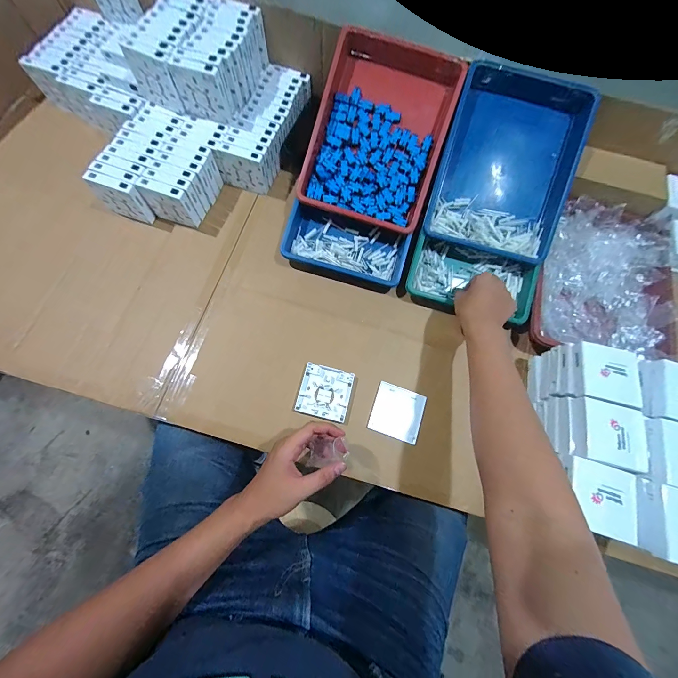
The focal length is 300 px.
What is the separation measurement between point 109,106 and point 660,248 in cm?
111.8

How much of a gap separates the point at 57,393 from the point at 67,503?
0.40m

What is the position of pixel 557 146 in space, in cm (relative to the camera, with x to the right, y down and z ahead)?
(40.7, -35.8, 55.4)

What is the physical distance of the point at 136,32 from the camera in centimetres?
52.0

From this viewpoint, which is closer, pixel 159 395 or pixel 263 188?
pixel 159 395

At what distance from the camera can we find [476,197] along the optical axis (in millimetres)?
581

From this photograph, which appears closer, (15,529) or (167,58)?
(167,58)

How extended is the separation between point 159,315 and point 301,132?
0.53m

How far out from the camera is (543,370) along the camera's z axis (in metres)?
0.51

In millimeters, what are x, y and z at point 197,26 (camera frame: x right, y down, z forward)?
(-252, -556, 529)

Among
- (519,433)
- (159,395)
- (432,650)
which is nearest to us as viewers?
(519,433)

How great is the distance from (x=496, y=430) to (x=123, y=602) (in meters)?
0.46

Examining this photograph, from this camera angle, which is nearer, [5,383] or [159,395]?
[159,395]

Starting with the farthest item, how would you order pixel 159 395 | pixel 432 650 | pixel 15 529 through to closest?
pixel 15 529 > pixel 159 395 > pixel 432 650

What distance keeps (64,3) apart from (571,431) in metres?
1.29

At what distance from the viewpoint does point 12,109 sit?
67.7 cm

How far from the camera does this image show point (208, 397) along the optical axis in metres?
0.54

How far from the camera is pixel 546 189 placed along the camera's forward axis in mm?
572

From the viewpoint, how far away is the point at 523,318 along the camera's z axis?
0.56m

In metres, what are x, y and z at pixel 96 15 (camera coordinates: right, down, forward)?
(-0.522, -0.697, 0.641)

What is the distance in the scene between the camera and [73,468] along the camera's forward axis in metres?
1.10

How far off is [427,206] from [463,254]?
0.12 m

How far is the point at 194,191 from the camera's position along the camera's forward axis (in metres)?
0.56
